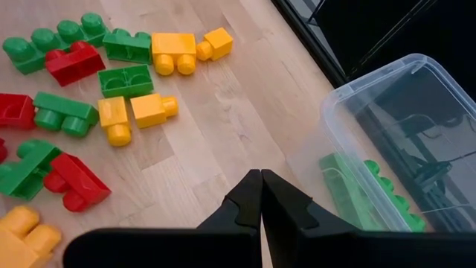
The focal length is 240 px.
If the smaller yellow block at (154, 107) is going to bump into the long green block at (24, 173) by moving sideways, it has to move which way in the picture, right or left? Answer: left
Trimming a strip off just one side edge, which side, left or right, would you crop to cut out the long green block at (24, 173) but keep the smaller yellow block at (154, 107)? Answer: left
